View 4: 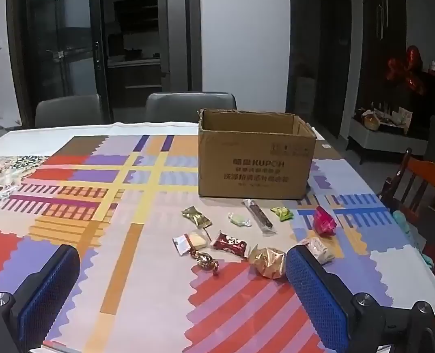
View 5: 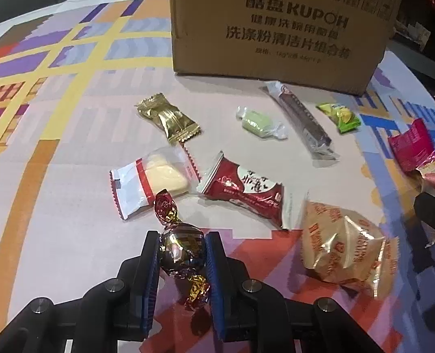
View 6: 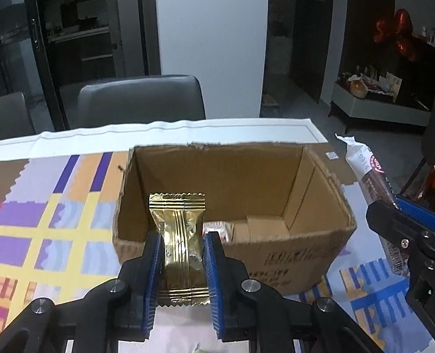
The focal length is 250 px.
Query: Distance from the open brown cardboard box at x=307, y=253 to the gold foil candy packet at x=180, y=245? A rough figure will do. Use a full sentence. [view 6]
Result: The 3D distance between the gold foil candy packet at x=180, y=245 and the open brown cardboard box at x=307, y=253 comes to 158 mm.
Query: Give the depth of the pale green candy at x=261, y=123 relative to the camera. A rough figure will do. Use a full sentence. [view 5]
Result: The camera depth at the pale green candy at x=261, y=123 is 204 mm.
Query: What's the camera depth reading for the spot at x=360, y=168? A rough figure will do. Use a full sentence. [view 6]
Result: The range from the camera to the spot at x=360, y=168 is 137 mm.
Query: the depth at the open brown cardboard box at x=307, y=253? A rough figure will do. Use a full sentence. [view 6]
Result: Seen from the camera, the open brown cardboard box at x=307, y=253 lies at a depth of 225 mm.
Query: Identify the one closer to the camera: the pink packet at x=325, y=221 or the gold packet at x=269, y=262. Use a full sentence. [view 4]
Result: From the camera's viewpoint, the closer of the pink packet at x=325, y=221 and the gold packet at x=269, y=262 is the gold packet.
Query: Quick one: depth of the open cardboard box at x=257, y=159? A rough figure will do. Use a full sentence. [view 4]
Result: The camera sees the open cardboard box at x=257, y=159 at a depth of 479 mm.
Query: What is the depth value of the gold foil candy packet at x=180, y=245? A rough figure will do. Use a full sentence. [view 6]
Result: By my estimate, the gold foil candy packet at x=180, y=245 is 116 mm from the camera.
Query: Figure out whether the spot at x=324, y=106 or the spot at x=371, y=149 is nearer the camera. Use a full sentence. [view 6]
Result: Comparing the spot at x=371, y=149 and the spot at x=324, y=106, the smaller distance from the camera belongs to the spot at x=371, y=149.
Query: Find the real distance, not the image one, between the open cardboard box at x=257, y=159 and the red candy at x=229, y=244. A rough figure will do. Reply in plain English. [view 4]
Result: Straight-line distance, the open cardboard box at x=257, y=159 to the red candy at x=229, y=244: 175 mm.
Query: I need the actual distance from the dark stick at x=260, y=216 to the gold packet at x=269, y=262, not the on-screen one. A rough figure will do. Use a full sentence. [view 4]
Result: The dark stick at x=260, y=216 and the gold packet at x=269, y=262 sit about 119 mm from each other.
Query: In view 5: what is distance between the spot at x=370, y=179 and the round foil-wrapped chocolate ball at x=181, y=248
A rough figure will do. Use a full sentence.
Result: As the crow flies, the spot at x=370, y=179 to the round foil-wrapped chocolate ball at x=181, y=248 is 181 mm.
